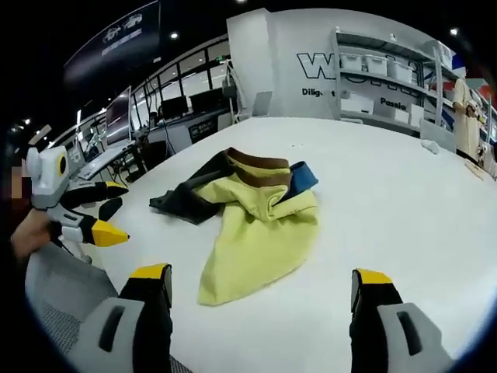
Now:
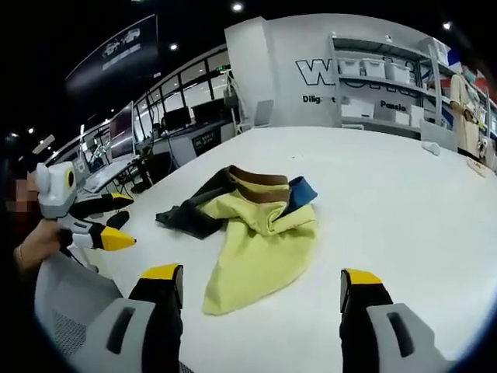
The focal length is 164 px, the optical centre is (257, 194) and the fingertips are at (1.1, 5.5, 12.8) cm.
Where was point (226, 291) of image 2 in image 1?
[223, 279]
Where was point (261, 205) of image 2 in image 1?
[260, 189]
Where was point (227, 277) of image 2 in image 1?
[224, 264]
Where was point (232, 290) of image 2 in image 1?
[229, 278]
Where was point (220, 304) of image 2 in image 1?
[216, 293]
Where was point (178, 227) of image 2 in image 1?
[172, 212]
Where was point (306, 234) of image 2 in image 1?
[307, 221]
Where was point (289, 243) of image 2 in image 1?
[289, 229]
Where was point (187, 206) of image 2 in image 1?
[182, 189]
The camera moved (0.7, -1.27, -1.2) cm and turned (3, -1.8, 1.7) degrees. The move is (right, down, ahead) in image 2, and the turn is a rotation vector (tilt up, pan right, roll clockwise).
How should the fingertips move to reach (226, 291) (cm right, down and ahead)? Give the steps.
Same point in image 1: (223, 279)
Lens distortion: too large to triangulate
Depth ≈ 18.0 cm
Right of the camera ≈ -3.9 cm
Down from the camera ≈ 12.3 cm
From the fingertips = (right, down, depth) − fingertips = (-3.9, 12.3, 18.0) − (1.1, 5.5, 12.8) = (-5.0, 6.8, 5.2) cm
Between the fingers? no
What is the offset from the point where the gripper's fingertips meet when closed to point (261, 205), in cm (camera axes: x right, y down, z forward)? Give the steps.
Same point in image 1: (260, 189)
Lens distortion: small
Without the rotation = (260, 189) rotated by (-3, 1.8, -1.7) degrees = (265, 197)
Shift in y = 197 − 205 = -8 px, too small to triangulate
Depth ≈ 26.9 cm
Right of the camera = (x − centre x) × depth ÷ focal length = (261 − 257) × 26.9 ÷ 164 = 0.7 cm
Down from the camera = (y − centre y) × depth ÷ focal length = (205 − 194) × 26.9 ÷ 164 = 1.8 cm
From the fingertips = (right, down, depth) − fingertips = (0.7, 1.8, 26.9) − (1.1, 5.5, 12.8) = (-0.4, -3.7, 14.1) cm
Between the fingers? no
